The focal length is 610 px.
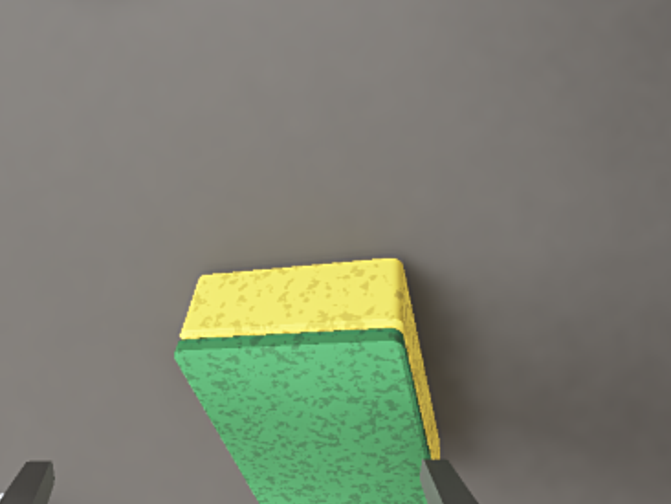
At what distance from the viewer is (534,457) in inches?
9.20

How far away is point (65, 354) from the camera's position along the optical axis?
22.0 cm

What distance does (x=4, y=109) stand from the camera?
0.481 feet

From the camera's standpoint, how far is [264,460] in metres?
0.193

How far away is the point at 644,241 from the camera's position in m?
0.163

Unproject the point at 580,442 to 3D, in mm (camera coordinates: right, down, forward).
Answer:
(80, 64, 225)

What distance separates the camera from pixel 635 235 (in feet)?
0.530

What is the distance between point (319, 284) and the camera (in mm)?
168

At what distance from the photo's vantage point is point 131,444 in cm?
26.1

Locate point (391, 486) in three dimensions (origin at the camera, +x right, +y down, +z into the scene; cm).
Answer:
(1.5, 7.1, 19.5)
